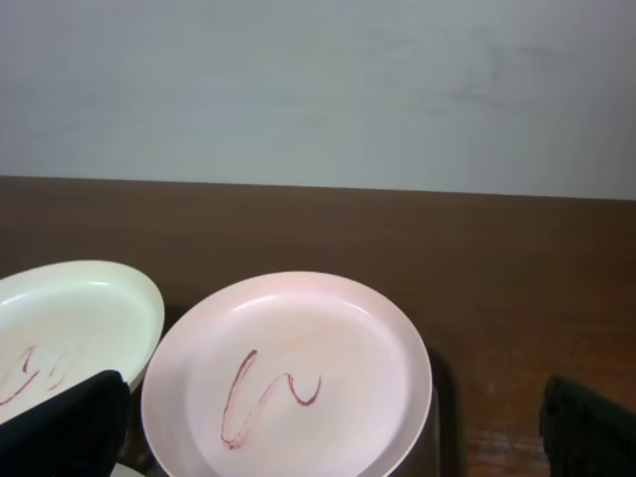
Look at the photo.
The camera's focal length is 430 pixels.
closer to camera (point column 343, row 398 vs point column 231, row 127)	point column 343, row 398
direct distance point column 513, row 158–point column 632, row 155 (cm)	14.0
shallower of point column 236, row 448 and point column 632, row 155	point column 236, row 448
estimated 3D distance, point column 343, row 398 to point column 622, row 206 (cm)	46.6
